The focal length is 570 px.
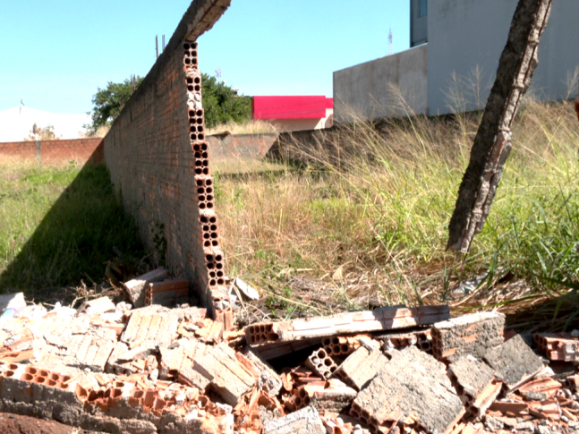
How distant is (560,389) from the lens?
3603 mm

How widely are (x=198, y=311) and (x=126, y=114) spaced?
20.7 feet

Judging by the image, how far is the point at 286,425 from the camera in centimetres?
316

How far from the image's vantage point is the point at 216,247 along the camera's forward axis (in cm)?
435

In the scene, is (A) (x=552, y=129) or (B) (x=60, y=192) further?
(B) (x=60, y=192)

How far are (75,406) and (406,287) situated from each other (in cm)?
266

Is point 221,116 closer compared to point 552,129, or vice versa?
point 552,129

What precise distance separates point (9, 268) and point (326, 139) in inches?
252

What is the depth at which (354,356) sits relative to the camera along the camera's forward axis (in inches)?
143

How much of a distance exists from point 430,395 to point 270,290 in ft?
6.08

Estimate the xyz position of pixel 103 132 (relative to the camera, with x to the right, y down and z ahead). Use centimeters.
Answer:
(-842, -381, 2565)

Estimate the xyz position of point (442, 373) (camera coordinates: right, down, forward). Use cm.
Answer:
(93, 95, 351)

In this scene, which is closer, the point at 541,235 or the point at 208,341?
the point at 208,341

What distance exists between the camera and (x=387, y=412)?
129 inches

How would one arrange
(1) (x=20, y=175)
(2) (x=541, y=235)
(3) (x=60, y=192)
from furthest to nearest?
(1) (x=20, y=175), (3) (x=60, y=192), (2) (x=541, y=235)

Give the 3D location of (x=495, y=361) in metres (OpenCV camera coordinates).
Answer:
(1.29, 0.90, 3.61)

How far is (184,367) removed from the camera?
3.67 m

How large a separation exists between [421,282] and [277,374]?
1.61 m

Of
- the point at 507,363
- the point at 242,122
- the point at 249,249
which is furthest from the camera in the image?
the point at 242,122

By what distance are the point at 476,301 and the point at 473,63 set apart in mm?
11893

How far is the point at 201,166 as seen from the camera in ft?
14.2

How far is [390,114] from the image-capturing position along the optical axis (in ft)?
40.4

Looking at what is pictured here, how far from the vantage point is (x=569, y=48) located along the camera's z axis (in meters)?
12.1
